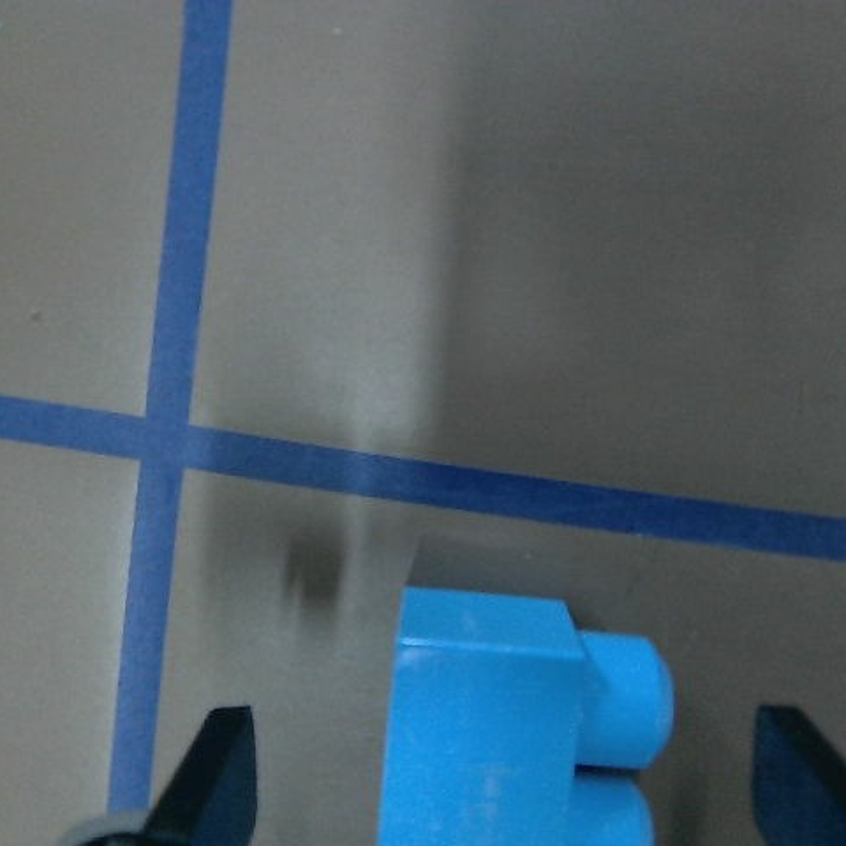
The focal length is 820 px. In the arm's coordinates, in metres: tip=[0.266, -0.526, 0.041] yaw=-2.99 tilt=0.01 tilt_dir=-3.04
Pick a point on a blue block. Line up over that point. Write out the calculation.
Blue block: at (506, 697)
Where the gripper would land: (510, 719)
Offset right in the image ≈ 0.000 m
Offset up in the image ≈ 0.004 m
Image right, in the arm's axes = (cos(yaw), sin(yaw)) = (cos(-2.99), sin(-2.99)) = (-0.989, -0.151)
Image up, in the arm's axes = (-sin(yaw), cos(yaw)) = (0.151, -0.989)
Move = offset right × image right + offset up × image up = 0.000 × (-0.989, -0.151) + 0.004 × (0.151, -0.989) = (0.001, -0.004) m
New position = tip + move = (0.266, -0.526) + (0.001, -0.004) = (0.267, -0.530) m
Length of the move = √(0.001² + (-0.004)²) = 0.004 m
Lined up already (within 0.02 m)? 0.004 < 0.02, so yes
